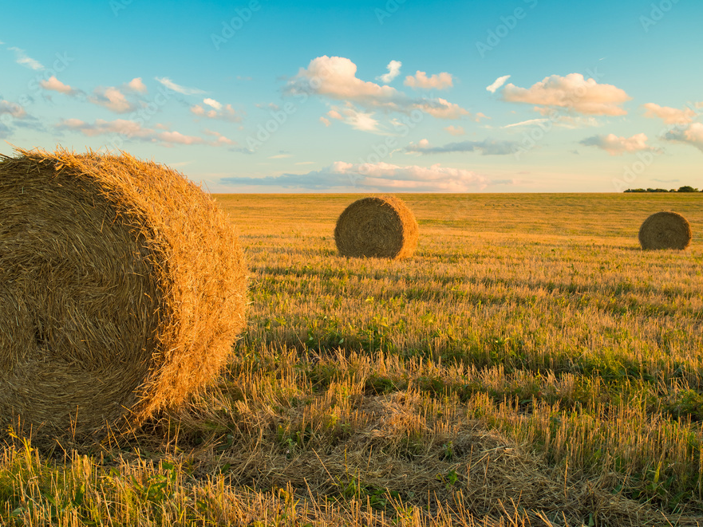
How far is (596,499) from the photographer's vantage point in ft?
10.9

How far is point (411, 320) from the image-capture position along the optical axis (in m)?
7.19

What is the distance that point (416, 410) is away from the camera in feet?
14.7

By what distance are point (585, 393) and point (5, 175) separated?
601cm

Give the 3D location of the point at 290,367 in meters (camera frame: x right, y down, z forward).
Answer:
(-0.69, 1.18, 5.35)

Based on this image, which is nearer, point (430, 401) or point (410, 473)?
point (410, 473)

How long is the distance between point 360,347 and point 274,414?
2.23m

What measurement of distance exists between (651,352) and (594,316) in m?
1.74

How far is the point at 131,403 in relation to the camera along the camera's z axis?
4249mm

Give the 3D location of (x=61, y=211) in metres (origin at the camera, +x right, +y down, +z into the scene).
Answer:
(-2.65, -0.47, 4.24)

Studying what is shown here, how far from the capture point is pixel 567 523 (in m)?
3.13

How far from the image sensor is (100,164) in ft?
13.9

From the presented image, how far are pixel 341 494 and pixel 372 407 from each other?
4.38 ft

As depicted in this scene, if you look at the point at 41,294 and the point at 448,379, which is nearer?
the point at 41,294

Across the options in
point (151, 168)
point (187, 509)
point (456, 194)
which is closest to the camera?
point (187, 509)

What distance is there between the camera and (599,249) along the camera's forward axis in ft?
66.6

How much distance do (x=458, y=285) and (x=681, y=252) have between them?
15.7m

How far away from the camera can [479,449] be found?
3.83m

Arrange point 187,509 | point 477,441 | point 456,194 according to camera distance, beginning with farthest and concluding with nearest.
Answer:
point 456,194 > point 477,441 > point 187,509

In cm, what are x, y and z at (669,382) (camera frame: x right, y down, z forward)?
(349, 131, 529)

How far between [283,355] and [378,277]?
20.1 ft

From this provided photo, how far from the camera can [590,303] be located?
8.94 metres

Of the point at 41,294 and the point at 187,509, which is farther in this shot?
the point at 41,294
